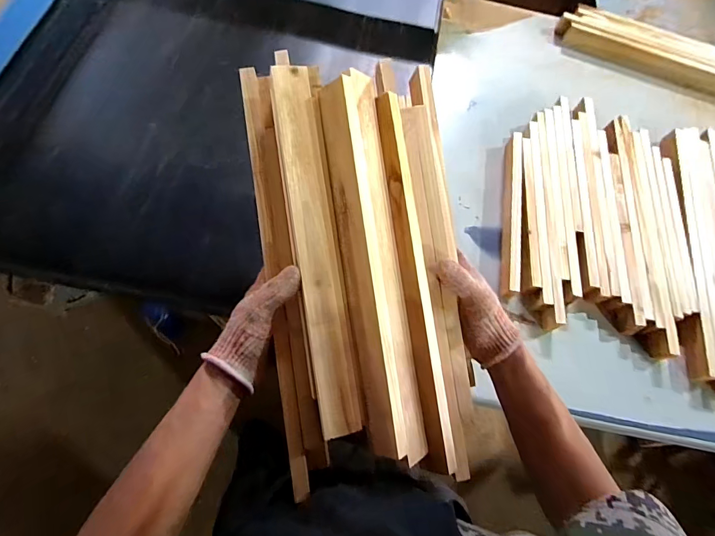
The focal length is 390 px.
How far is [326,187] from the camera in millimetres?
421

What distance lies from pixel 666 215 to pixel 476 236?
33.9 centimetres

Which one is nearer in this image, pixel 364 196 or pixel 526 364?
pixel 364 196

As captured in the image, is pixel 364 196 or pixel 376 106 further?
pixel 376 106

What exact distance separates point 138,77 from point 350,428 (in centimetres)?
75.9

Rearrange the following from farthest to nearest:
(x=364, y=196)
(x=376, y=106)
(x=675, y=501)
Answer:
(x=675, y=501) > (x=376, y=106) > (x=364, y=196)

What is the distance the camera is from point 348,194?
0.408 meters

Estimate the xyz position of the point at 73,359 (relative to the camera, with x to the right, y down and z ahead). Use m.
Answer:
(-0.880, 0.283, 1.220)

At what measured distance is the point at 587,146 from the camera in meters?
0.740

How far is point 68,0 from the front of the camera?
0.811 meters

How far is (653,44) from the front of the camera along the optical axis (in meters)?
0.873

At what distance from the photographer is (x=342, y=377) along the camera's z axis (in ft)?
1.320

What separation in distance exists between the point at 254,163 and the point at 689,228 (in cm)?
74.2

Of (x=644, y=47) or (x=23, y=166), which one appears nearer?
(x=23, y=166)

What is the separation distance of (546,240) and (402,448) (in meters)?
0.440

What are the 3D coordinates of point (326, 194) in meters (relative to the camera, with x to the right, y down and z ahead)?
(-0.033, -0.078, 0.420)

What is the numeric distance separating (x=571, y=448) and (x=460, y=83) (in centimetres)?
73.5

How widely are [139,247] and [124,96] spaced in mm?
299

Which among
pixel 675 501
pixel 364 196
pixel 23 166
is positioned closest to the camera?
pixel 364 196

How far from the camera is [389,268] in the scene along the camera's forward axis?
1.377 feet

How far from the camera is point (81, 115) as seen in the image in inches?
27.89

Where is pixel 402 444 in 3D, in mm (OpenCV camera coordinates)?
(44, 175, 391)

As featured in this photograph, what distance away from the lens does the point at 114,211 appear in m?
0.673
